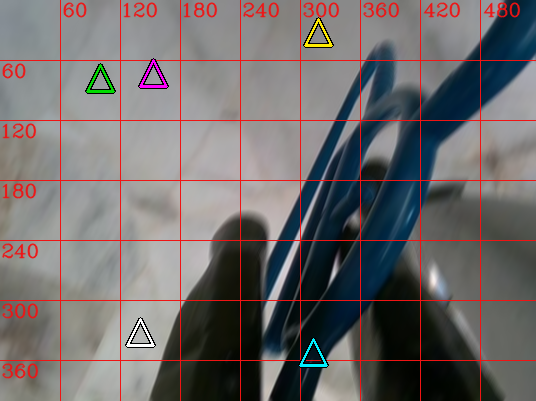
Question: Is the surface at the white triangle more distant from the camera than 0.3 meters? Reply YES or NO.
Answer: YES

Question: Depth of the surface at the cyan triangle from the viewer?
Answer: 0.065 meters

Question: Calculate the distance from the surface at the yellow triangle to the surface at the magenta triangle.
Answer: 0.322 meters

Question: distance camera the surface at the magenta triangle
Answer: 0.673 meters

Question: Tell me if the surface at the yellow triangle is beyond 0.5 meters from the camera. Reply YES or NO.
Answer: YES

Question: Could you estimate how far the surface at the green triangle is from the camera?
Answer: 0.700 meters

